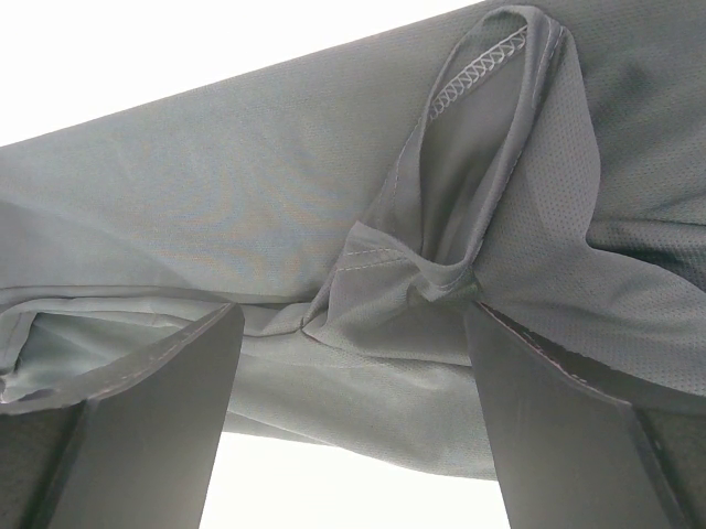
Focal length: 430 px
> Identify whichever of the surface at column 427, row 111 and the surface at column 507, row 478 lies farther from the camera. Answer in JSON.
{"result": "surface at column 427, row 111"}
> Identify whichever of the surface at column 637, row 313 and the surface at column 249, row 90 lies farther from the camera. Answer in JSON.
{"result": "surface at column 249, row 90"}
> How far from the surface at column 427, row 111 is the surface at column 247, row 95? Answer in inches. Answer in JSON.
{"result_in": 3}
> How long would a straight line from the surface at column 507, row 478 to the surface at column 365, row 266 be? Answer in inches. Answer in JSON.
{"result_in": 4}
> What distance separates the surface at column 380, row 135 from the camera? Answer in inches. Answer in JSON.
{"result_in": 7}
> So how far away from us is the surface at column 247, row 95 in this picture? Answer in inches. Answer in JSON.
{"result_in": 7}
